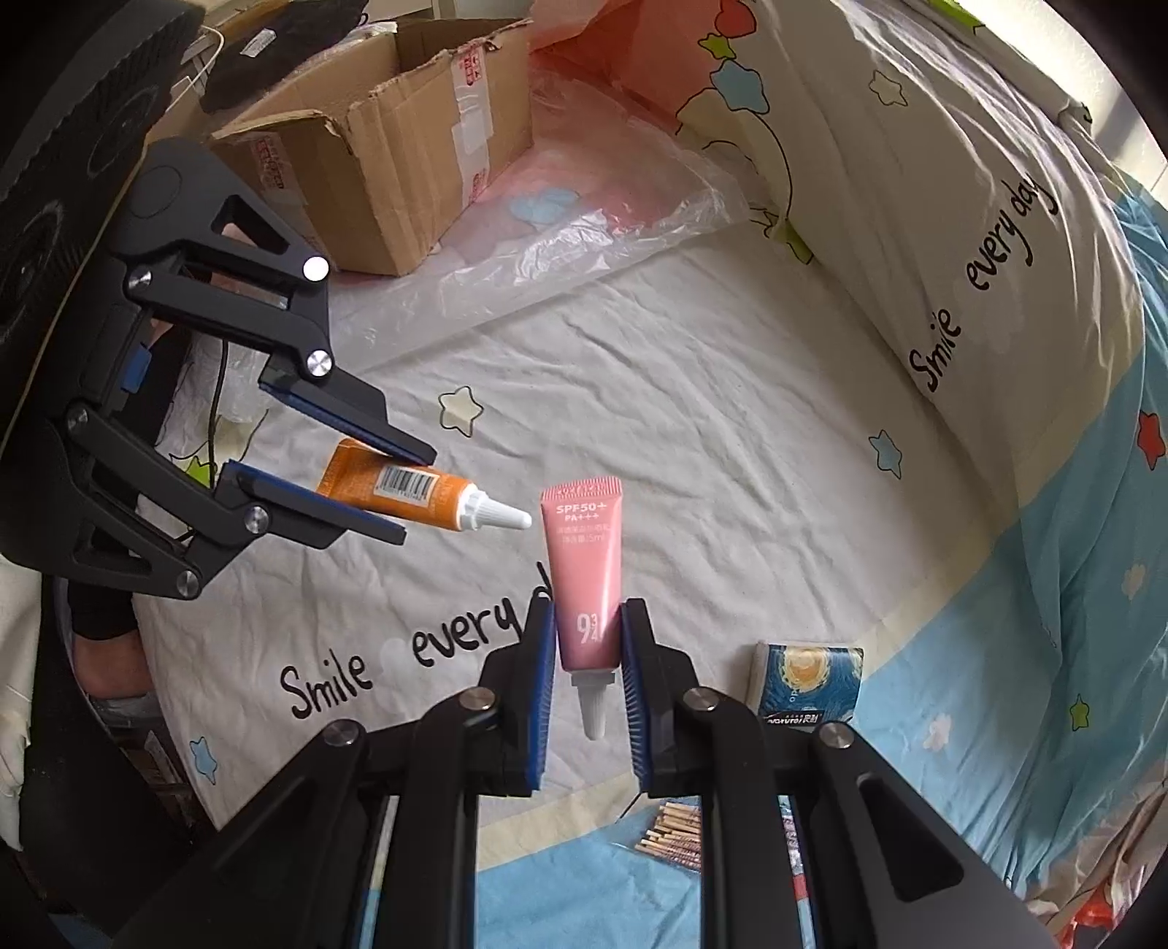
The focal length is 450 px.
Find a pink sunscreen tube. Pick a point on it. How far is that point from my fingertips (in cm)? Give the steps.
Where the fingertips would meet: at (588, 622), depth ~ 12.9 cm
Pink sunscreen tube: at (582, 512), depth ~ 12.8 cm
Forward = object depth - fingertip depth = 12.8 - 12.9 = -0.1 cm
Right of the fingertips ~ -0.2 cm
Down from the fingertips ~ -3.3 cm
Straight-line distance = sqrt(forward**2 + right**2 + down**2) = sqrt((-0.1)**2 + (-0.2)**2 + (-3.3)**2) = 3.3 cm
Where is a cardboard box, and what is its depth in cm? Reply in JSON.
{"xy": [371, 146], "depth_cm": 18.0}
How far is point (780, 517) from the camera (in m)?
0.243
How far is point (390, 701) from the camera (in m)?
0.210
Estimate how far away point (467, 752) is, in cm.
6.7
